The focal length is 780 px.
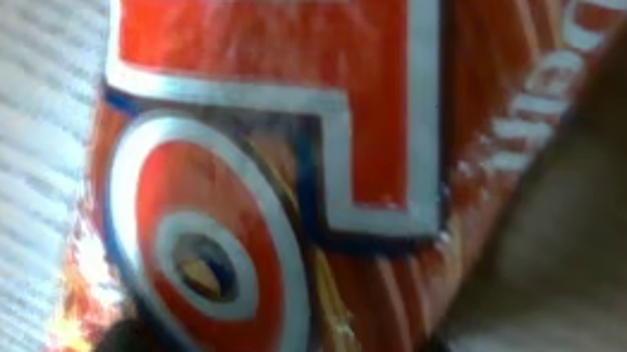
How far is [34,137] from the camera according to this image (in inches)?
3.87

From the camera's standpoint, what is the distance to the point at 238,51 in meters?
0.065

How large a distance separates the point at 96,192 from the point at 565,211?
0.052 metres

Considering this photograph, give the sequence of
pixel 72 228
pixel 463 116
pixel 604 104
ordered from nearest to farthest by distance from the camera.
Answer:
pixel 463 116
pixel 604 104
pixel 72 228

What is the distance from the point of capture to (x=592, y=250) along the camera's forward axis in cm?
9.3

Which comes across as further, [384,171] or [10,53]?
[10,53]

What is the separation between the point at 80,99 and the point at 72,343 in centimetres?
3.0

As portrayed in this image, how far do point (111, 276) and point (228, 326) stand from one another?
1.4 cm

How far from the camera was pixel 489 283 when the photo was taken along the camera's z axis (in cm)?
9.7

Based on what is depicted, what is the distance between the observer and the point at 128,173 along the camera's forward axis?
7.5cm

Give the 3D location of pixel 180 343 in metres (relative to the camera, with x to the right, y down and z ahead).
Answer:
(-0.014, 0.017, 0.082)

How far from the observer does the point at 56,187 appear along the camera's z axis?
0.334ft

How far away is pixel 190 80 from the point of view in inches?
2.66

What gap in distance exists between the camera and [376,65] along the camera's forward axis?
6.2 centimetres

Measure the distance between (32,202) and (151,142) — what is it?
4.0 cm

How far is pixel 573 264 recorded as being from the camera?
0.094 meters

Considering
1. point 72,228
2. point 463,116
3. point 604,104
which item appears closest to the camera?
point 463,116

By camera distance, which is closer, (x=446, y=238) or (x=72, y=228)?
(x=446, y=238)

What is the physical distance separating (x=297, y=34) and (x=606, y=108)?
1.52 inches

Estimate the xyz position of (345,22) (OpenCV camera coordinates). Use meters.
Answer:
(0.002, -0.012, 0.061)

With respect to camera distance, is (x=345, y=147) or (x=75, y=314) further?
(x=75, y=314)

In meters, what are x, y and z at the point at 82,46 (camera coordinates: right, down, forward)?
(-0.028, -0.016, 0.091)

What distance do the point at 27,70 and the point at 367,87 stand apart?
0.051 m
